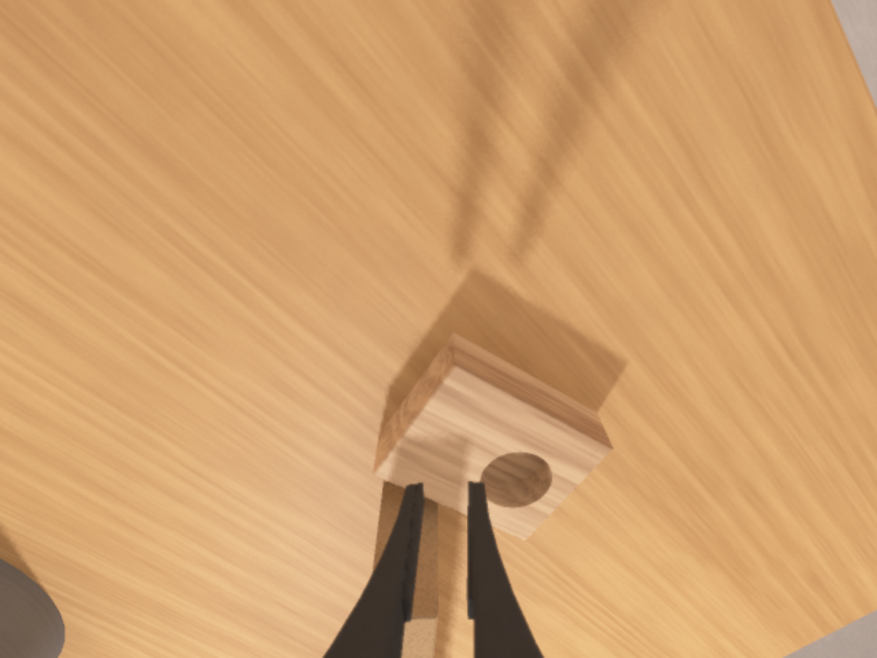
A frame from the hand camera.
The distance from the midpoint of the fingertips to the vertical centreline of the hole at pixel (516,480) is 0.032 m.
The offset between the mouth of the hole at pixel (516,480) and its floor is 0.013 m.
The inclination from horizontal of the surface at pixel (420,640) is 0°.
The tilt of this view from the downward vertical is 27°.
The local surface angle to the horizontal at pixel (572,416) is 90°.
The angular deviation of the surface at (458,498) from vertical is 90°.
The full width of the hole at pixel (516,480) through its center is 0.025 m.
